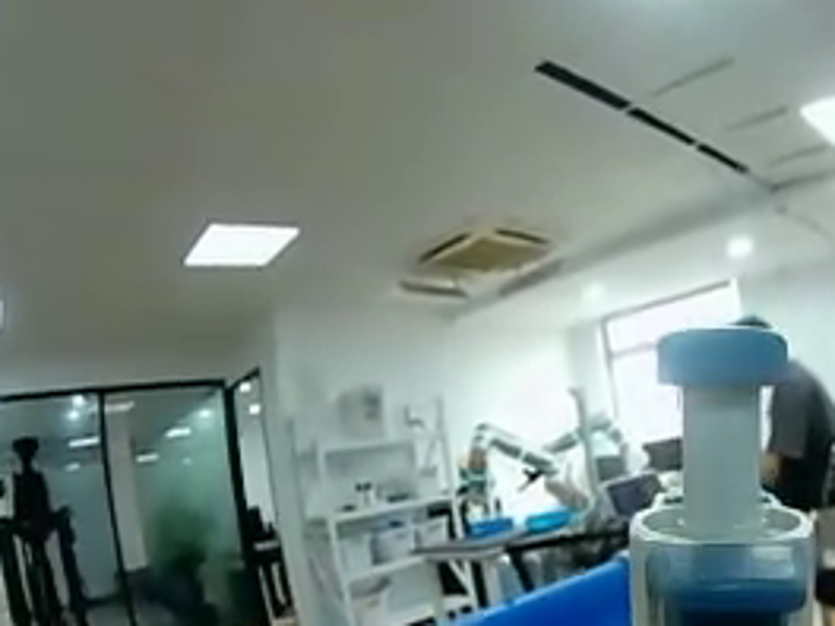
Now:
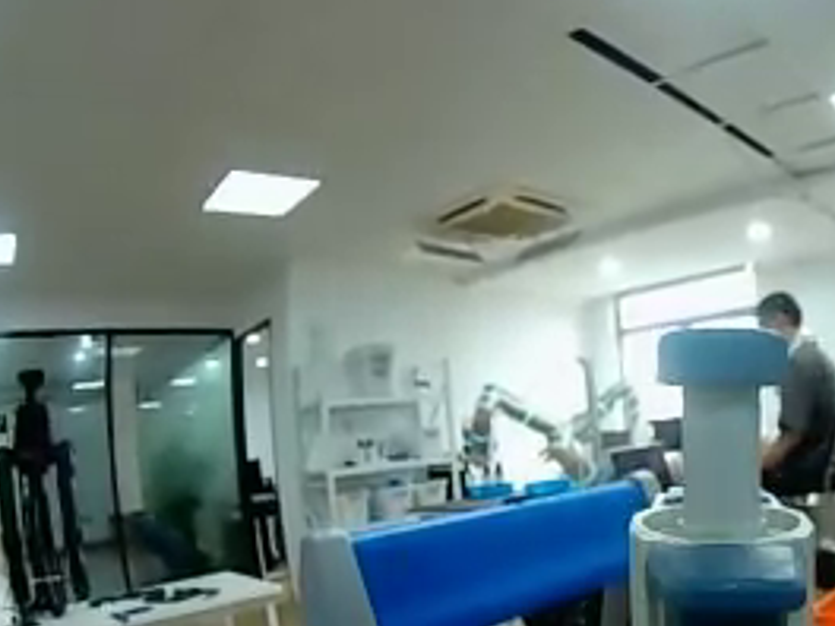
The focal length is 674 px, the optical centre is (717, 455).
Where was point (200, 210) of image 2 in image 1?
[182, 264]
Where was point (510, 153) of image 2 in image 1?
[486, 188]
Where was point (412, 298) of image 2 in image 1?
[399, 338]
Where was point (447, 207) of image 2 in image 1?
[428, 245]
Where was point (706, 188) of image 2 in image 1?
[684, 208]
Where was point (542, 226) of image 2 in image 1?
[524, 258]
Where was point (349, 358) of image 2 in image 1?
[341, 402]
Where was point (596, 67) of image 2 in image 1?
[564, 98]
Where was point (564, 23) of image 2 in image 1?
[529, 57]
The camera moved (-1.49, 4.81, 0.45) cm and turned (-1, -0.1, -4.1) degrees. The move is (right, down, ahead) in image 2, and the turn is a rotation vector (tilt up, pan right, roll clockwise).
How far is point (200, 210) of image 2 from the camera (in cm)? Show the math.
Match in image 1: (182, 264)
Lens distortion: too large to triangulate
Depth ≈ 294.2 cm
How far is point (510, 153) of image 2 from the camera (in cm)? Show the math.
Match in image 1: (486, 188)
Lens distortion: too large to triangulate
Depth ≈ 326.6 cm
